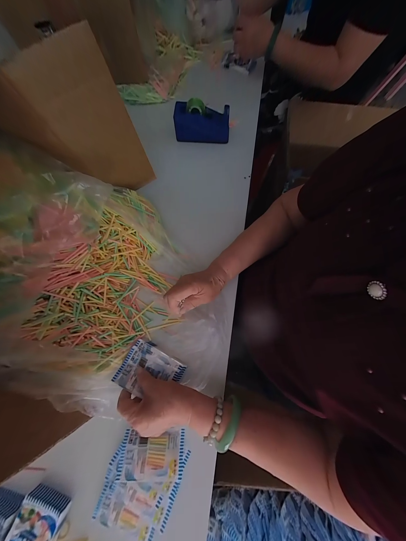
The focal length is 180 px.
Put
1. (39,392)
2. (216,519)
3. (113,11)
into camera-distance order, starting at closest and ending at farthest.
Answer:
(39,392), (216,519), (113,11)

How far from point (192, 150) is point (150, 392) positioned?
2.021 feet

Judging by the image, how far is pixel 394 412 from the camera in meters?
0.154

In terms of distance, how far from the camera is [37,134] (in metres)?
0.288

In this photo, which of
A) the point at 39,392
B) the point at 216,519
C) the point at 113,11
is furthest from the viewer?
the point at 113,11

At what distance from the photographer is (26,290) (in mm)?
309

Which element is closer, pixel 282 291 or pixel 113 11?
pixel 282 291

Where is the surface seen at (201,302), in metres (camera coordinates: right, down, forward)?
(-0.003, 0.059, 0.322)

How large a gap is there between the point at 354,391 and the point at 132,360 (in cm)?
33.7

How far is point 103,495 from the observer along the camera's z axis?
0.967 feet

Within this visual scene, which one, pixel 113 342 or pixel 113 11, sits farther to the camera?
pixel 113 11

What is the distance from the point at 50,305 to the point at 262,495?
0.579 m

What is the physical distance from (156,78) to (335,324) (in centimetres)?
78.9

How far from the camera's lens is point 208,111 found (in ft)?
1.520

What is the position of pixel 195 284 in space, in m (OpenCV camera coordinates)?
(-0.013, 0.025, 0.309)

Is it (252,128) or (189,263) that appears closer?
(189,263)

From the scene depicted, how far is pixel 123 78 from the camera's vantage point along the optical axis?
0.606 metres

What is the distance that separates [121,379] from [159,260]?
0.794ft

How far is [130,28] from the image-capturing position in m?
0.426

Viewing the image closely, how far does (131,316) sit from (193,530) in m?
0.513

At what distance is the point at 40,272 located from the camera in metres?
0.323

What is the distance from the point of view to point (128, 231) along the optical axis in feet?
1.269

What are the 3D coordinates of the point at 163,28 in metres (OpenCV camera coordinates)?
(-0.129, -0.793, 0.574)
